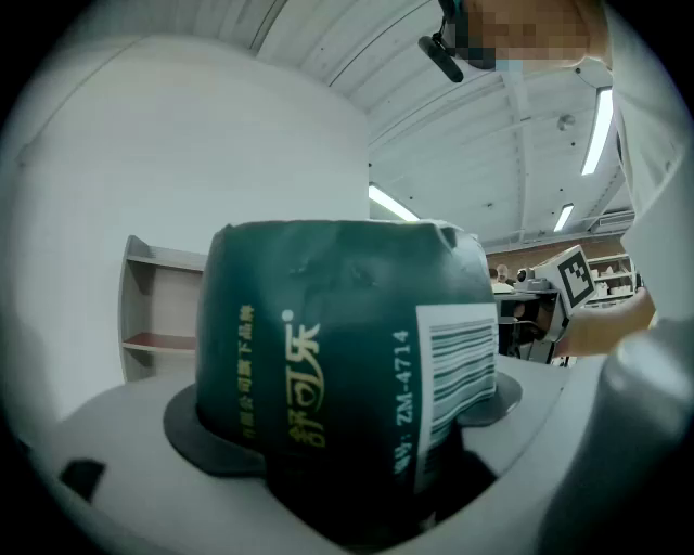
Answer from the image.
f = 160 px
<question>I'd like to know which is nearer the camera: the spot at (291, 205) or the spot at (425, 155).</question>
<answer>The spot at (291, 205)</answer>
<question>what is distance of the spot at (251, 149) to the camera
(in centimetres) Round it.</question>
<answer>Around 57 cm</answer>
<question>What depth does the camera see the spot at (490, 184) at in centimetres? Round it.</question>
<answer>Around 189 cm</answer>
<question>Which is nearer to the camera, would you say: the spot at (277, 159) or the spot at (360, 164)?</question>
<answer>The spot at (277, 159)</answer>
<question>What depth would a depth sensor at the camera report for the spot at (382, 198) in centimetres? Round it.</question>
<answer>Around 220 cm</answer>
